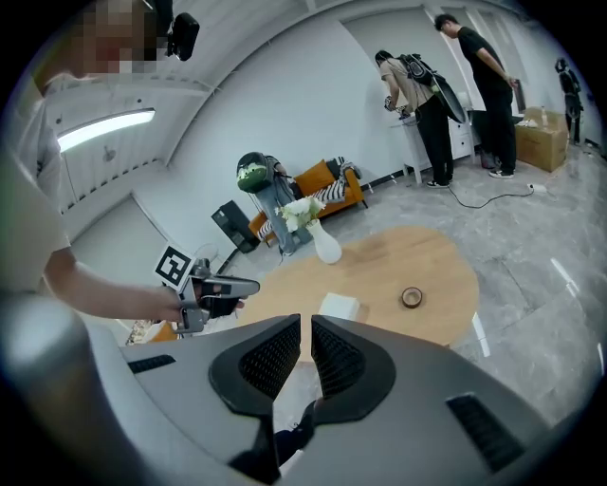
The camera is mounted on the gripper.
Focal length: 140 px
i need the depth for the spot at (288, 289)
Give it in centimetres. Estimated at 65.4 cm.
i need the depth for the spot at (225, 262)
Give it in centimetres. Estimated at 301.4 cm.
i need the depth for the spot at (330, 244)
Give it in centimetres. Estimated at 57.2 cm.
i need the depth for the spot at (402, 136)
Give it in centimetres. Estimated at 124.4 cm.
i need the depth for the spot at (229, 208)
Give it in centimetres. Estimated at 245.7 cm.
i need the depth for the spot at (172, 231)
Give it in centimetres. Estimated at 222.7 cm.
